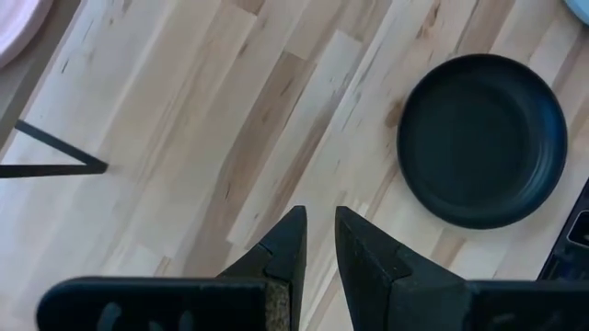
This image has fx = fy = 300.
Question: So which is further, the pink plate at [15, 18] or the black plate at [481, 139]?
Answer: The black plate lies farther out.

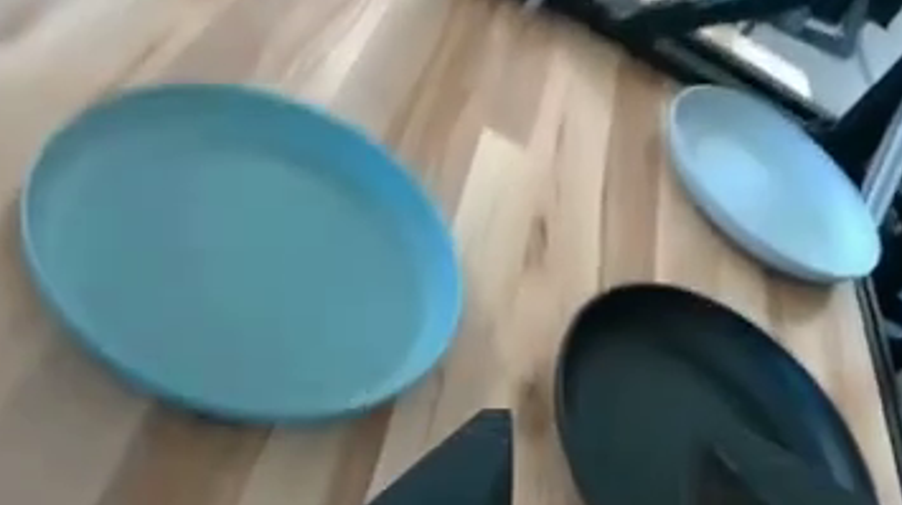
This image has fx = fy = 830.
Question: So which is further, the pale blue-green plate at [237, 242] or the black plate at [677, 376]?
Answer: The black plate lies farther out.

